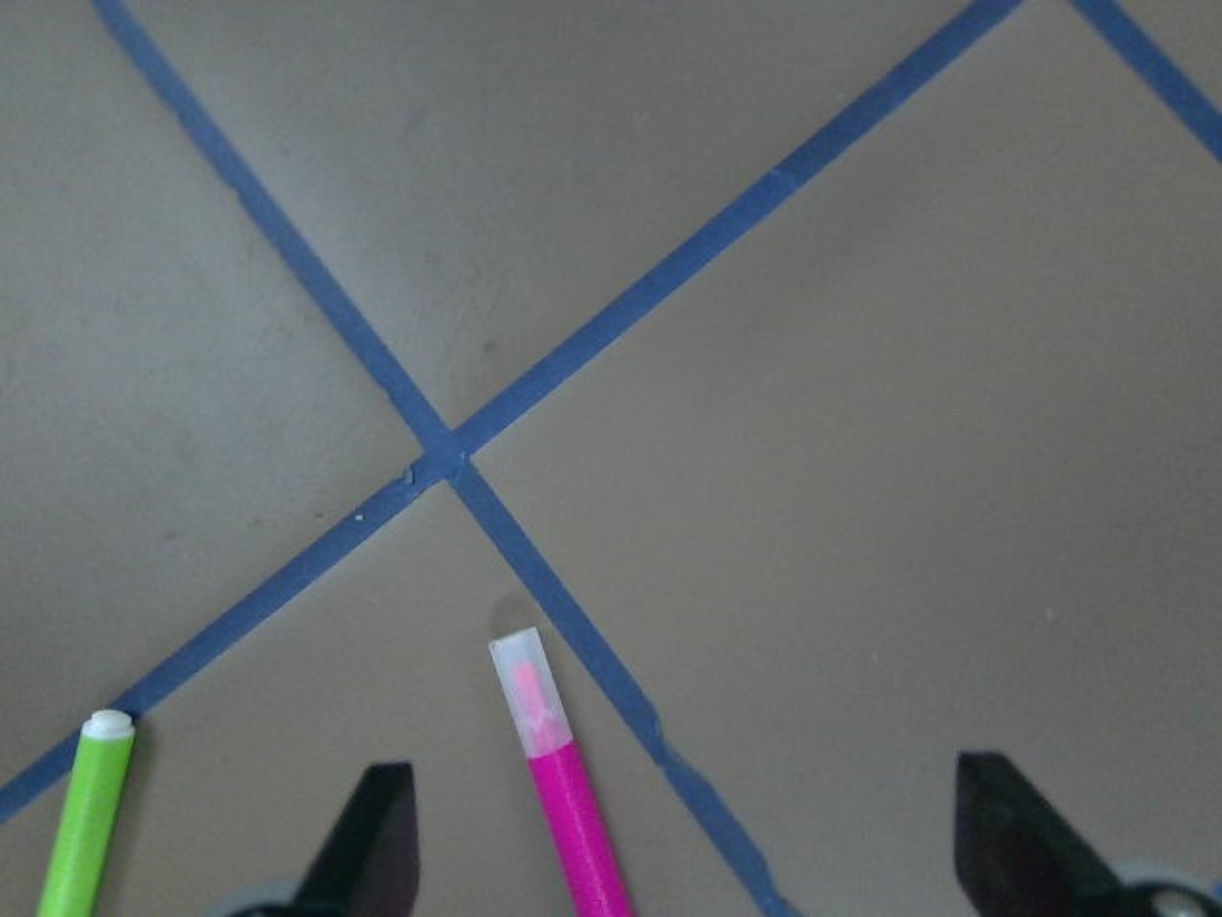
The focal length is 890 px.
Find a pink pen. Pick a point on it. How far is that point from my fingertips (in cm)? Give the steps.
Where the fingertips would meet: pixel (680, 778), depth ~ 16.0 cm
Pink pen: pixel (564, 791), depth ~ 26.1 cm
Forward = object depth - fingertip depth = 26.1 - 16.0 = 10.1 cm
Right of the fingertips ~ -2.7 cm
Down from the fingertips ~ 4.0 cm
Straight-line distance = sqrt(forward**2 + right**2 + down**2) = sqrt(10.1**2 + (-2.7)**2 + 4.0**2) = 11.2 cm
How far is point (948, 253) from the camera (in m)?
0.27
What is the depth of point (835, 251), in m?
0.27
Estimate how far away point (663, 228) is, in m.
0.28
